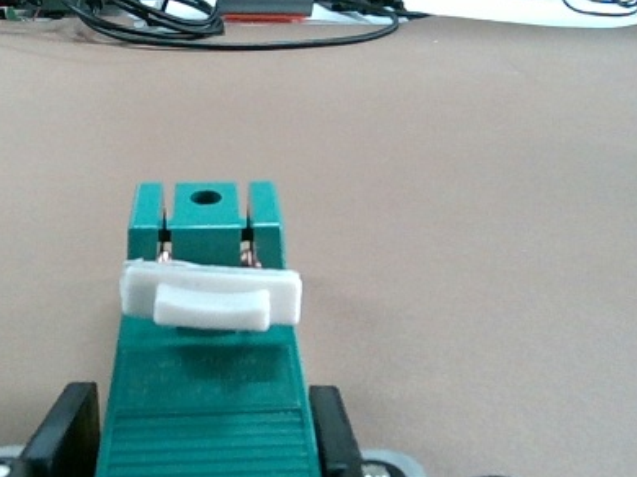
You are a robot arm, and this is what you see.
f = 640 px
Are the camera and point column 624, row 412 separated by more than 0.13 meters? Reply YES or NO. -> YES
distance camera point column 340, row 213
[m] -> 0.272 meters
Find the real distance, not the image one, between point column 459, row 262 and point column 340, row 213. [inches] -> 2.2 inches
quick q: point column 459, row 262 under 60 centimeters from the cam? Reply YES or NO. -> YES
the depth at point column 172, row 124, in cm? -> 34.6 centimeters
